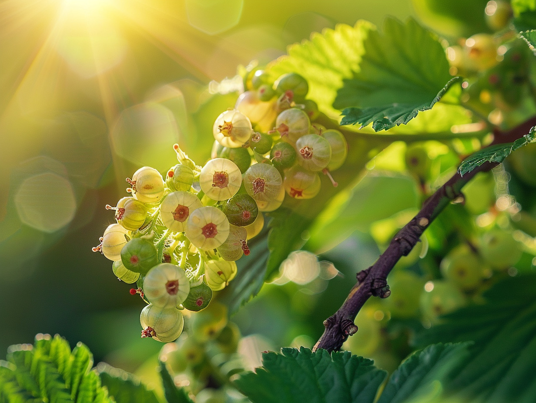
[INFO] the green leaf at 395,77 depth from viewpoint: 0.169 m
